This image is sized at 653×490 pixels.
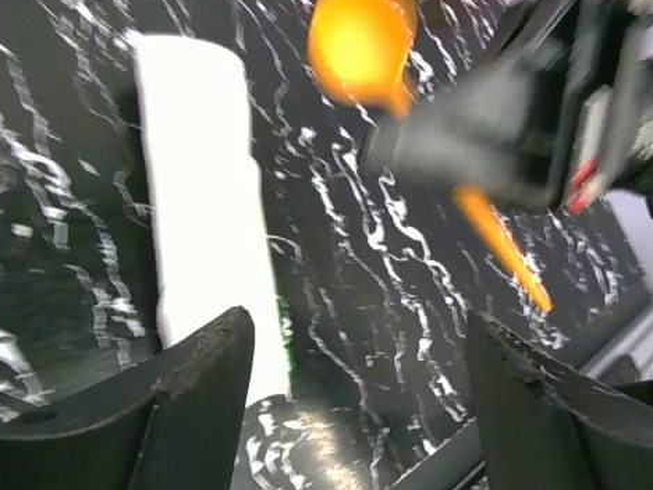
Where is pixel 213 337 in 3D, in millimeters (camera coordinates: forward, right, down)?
(121, -25, 20)

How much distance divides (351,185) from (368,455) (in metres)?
0.226

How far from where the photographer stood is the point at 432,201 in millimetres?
535

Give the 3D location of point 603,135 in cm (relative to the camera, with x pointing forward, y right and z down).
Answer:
(21.5, 11.4, -4.5)

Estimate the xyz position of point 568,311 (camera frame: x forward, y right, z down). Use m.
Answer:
(0.595, 0.275, 0.075)

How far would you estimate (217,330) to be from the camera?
12.6cm

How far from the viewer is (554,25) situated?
210mm

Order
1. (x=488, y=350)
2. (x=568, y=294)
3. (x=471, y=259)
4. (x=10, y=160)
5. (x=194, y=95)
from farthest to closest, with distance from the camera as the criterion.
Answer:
(x=568, y=294)
(x=471, y=259)
(x=194, y=95)
(x=10, y=160)
(x=488, y=350)

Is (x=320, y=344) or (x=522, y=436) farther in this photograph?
(x=320, y=344)

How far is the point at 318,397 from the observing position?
395 millimetres

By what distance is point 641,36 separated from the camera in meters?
0.211

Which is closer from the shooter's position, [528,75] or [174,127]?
[528,75]

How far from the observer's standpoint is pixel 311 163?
1.538ft

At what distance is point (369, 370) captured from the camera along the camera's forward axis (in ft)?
1.397

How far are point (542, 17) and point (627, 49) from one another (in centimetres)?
3.8

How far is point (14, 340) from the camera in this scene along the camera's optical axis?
1.018 feet

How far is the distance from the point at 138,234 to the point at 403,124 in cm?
22.5

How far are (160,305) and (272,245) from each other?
107mm

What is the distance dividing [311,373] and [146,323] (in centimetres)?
12.1

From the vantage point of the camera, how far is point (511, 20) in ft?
0.826

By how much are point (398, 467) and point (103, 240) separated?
26.7 cm

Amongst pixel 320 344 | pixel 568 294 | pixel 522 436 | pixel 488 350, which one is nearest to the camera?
pixel 522 436

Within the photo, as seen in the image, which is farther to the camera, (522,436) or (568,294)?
(568,294)
